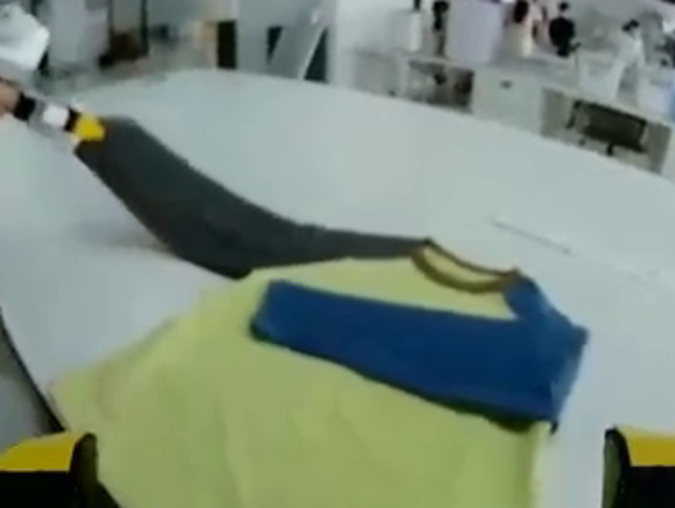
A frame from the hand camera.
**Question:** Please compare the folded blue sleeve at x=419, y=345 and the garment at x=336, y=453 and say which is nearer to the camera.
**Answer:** garment

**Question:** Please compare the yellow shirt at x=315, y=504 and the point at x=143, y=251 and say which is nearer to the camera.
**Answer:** yellow shirt at x=315, y=504

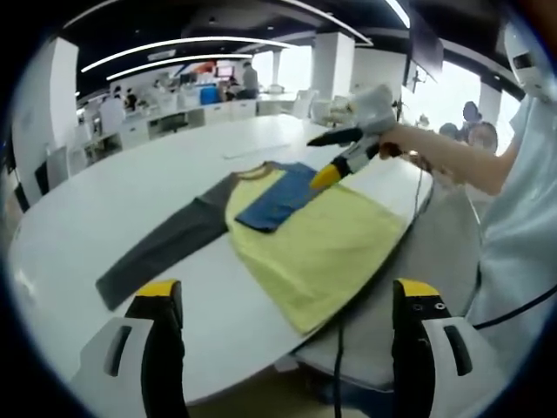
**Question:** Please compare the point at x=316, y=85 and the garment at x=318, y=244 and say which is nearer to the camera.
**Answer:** garment at x=318, y=244

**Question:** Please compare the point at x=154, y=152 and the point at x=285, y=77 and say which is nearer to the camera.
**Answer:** point at x=154, y=152

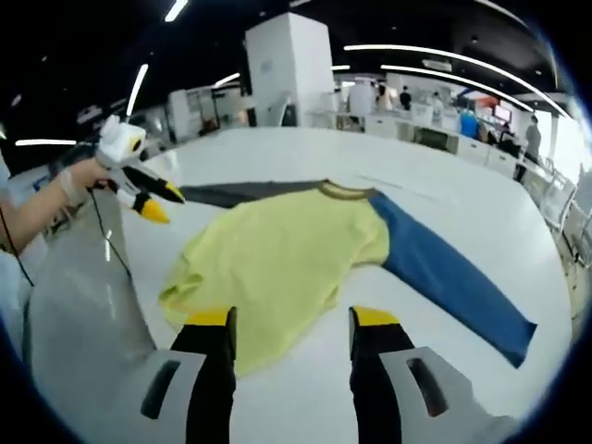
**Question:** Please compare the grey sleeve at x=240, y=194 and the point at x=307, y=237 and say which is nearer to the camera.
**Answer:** point at x=307, y=237

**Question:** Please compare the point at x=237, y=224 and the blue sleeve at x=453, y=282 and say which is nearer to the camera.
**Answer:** blue sleeve at x=453, y=282

